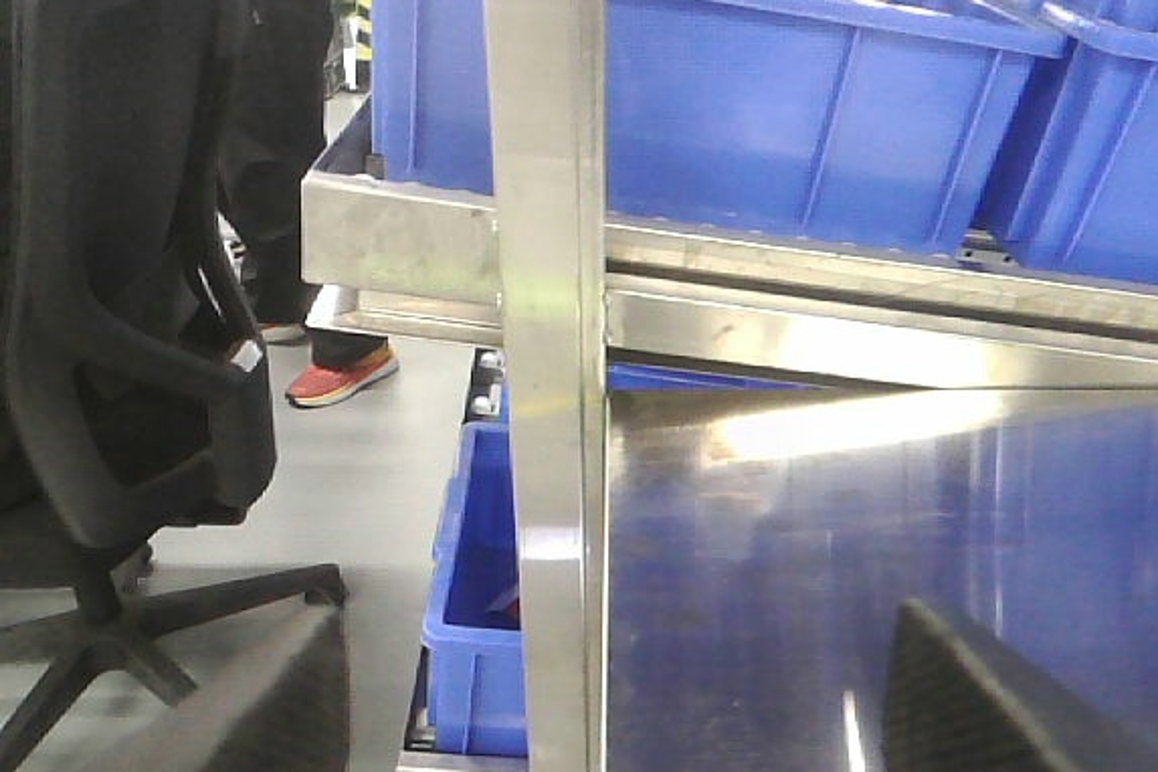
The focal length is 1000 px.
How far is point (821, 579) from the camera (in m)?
0.496
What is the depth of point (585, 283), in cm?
61.4
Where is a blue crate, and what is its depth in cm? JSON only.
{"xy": [473, 643], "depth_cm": 86.5}
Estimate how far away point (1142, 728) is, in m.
0.419
